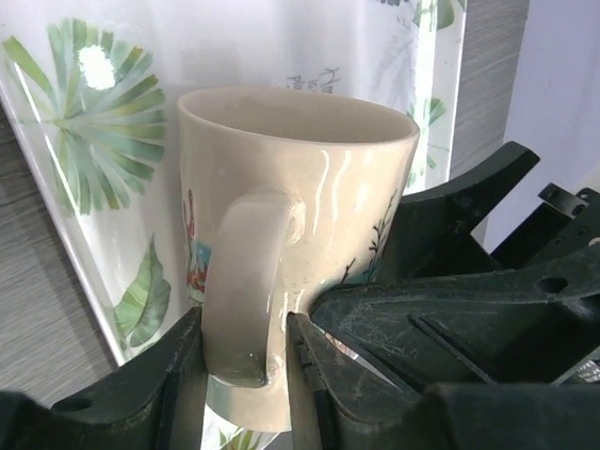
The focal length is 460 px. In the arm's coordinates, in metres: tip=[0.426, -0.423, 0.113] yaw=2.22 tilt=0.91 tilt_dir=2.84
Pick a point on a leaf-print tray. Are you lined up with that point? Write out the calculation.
Leaf-print tray: at (93, 61)
Where the gripper would land if it went straight down: (116, 251)
Gap right in the picture: about -0.003 m
Gap up in the picture: about 0.076 m
Picture right, in the arm's axes = (cos(yaw), sin(yaw)) = (cos(2.22), sin(2.22)) = (-0.605, 0.797)
Picture up, in the arm's axes = (-sin(yaw), cos(yaw)) = (-0.797, -0.605)
Move = gap right * picture right + gap up * picture up = -0.003 * (-0.605, 0.797) + 0.076 * (-0.797, -0.605) = (-0.059, -0.048) m
Goal = tip + move = (0.426, -0.423) + (-0.059, -0.048) = (0.367, -0.471) m
Distance to move = sqrt((-0.059)^2 + (-0.048)^2) = 0.076 m
Lined up (within 0.02 m)? 0.076 >= 0.02, so no
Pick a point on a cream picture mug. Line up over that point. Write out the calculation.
Cream picture mug: at (296, 155)
Where the gripper would land if it went straight down: (116, 251)
Gap right in the picture: about 0.014 m
Gap up in the picture: about 0.051 m
Picture right, in the arm's axes = (cos(yaw), sin(yaw)) = (cos(2.22), sin(2.22)) = (-0.605, 0.797)
Picture up, in the arm's axes = (-sin(yaw), cos(yaw)) = (-0.797, -0.605)
Move = gap right * picture right + gap up * picture up = 0.014 * (-0.605, 0.797) + 0.051 * (-0.797, -0.605) = (-0.049, -0.020) m
Goal = tip + move = (0.426, -0.423) + (-0.049, -0.020) = (0.377, -0.443) m
Distance to move = sqrt((-0.049)^2 + (-0.020)^2) = 0.053 m
Lined up already (within 0.02 m)? 0.053 >= 0.02, so no
